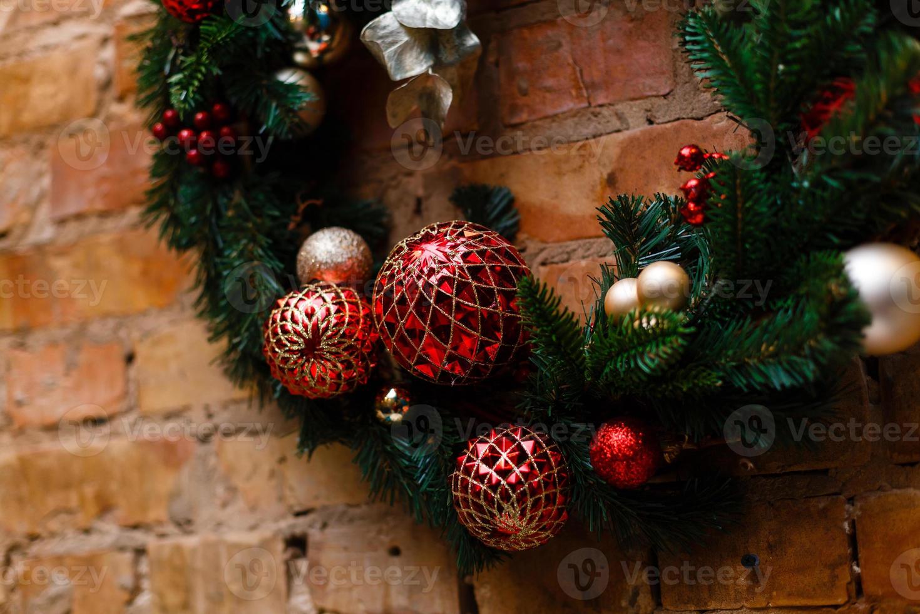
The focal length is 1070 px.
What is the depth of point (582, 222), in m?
0.807
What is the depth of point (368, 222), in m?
0.845
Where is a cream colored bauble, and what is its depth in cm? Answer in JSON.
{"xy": [309, 106], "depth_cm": 82.6}
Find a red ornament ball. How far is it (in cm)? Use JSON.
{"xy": [451, 302], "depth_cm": 69.8}
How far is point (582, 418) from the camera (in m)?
0.715
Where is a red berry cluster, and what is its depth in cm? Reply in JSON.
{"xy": [203, 137], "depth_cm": 81.5}
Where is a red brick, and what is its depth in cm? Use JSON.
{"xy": [595, 173], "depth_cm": 80.6}
